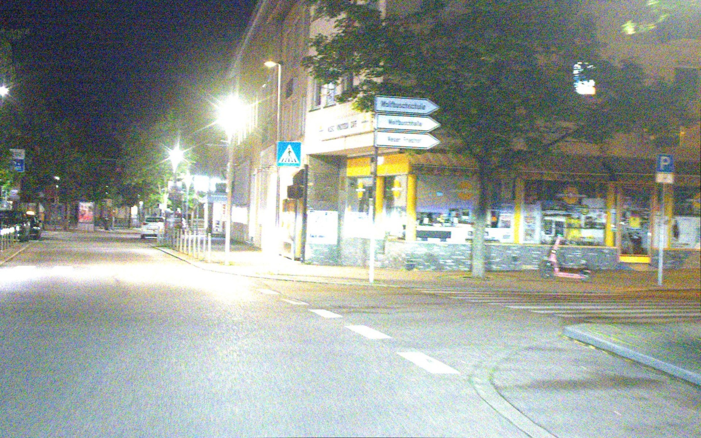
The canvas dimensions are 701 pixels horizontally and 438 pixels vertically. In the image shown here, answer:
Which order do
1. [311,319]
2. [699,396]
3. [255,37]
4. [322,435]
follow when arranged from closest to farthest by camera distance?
1. [322,435]
2. [699,396]
3. [311,319]
4. [255,37]

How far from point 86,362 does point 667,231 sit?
1007 inches

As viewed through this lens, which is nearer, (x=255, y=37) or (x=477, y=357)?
(x=477, y=357)

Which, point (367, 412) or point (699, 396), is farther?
point (699, 396)

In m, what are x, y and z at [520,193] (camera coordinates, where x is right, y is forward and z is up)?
(4.64, 33.70, 0.55)

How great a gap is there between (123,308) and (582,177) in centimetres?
1696

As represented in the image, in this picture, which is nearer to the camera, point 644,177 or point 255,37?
point 644,177

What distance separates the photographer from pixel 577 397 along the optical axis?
9.68 metres

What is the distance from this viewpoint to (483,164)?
31374 millimetres

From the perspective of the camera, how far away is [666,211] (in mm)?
34594

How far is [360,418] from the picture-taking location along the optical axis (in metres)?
8.79

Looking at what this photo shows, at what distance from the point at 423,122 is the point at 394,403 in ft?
57.9

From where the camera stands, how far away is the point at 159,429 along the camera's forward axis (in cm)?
829

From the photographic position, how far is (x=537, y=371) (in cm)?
1110

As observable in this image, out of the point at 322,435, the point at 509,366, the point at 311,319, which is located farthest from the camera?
the point at 311,319

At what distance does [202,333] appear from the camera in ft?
47.2

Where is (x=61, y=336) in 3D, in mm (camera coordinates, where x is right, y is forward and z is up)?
(-3168, 13820, -1335)

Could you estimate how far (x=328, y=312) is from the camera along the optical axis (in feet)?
57.9

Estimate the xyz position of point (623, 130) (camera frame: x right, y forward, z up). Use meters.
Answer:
(6.17, 28.05, 1.87)

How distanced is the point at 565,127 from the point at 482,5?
382 centimetres

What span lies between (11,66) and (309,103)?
18.3 metres

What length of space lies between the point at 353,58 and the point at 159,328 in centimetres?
1406

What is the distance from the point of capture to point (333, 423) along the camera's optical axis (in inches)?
333
